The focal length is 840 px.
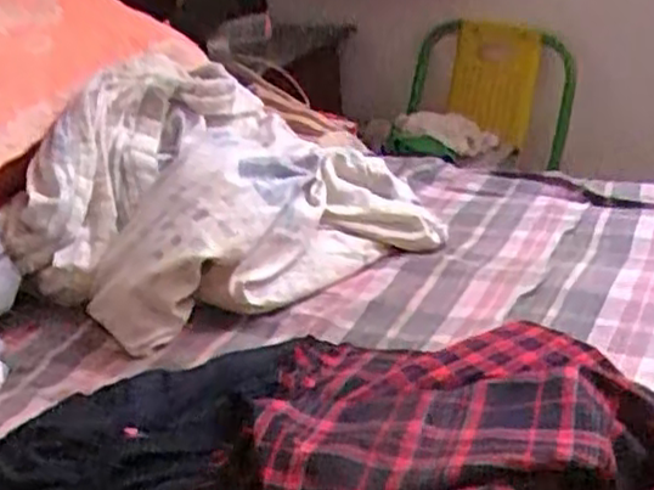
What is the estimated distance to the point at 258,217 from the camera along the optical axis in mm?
826

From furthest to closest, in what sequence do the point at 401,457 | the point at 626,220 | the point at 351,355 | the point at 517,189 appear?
1. the point at 517,189
2. the point at 626,220
3. the point at 351,355
4. the point at 401,457

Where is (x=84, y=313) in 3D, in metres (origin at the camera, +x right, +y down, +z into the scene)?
(-0.244, 0.069, 0.848)

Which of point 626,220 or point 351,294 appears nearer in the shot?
point 351,294

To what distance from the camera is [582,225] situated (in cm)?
101.8

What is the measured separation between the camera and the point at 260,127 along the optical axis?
3.606 feet

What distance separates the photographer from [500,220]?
105.0cm

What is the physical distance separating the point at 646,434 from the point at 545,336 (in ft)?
0.428

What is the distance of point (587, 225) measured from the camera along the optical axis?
1.015 meters

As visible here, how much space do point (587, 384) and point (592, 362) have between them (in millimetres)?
37

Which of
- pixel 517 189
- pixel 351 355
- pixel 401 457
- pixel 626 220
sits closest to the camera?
pixel 401 457

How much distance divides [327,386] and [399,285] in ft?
0.655

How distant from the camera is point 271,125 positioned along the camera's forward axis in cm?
109.5

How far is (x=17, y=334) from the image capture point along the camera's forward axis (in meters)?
0.843

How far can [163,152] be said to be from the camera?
0.959 m

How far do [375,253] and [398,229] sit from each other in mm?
44

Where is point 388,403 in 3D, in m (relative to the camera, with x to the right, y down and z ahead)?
(0.047, 0.122, 0.645)

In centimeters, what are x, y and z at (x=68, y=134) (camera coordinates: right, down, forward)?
(-27.8, -11.9, 90.4)

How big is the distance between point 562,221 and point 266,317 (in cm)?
41.1

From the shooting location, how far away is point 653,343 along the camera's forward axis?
0.761 metres

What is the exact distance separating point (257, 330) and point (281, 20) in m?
0.913

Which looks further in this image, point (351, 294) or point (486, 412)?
point (351, 294)

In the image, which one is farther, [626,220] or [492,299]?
[626,220]
